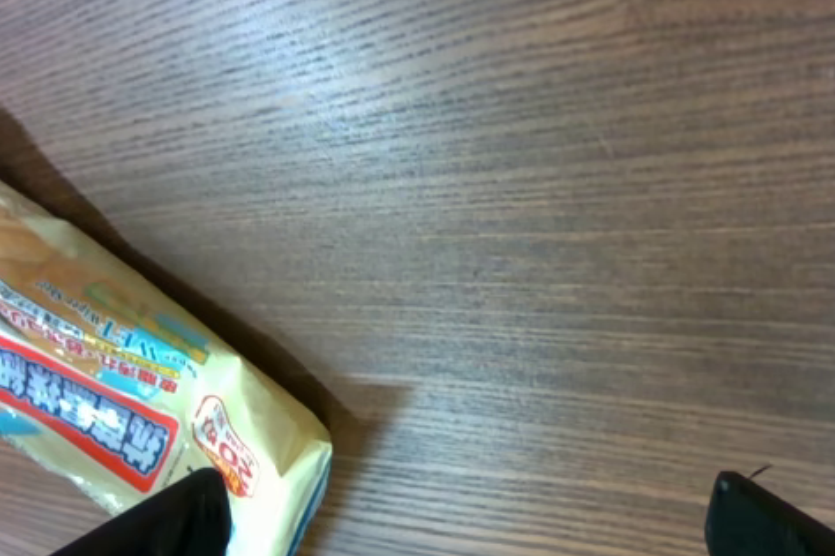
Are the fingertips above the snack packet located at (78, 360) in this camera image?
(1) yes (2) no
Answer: (2) no
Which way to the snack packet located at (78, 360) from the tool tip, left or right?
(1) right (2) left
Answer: (2) left
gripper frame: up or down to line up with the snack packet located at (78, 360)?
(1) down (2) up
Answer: (1) down
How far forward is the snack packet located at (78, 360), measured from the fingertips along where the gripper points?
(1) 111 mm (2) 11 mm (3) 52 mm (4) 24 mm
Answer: (1) 111 mm
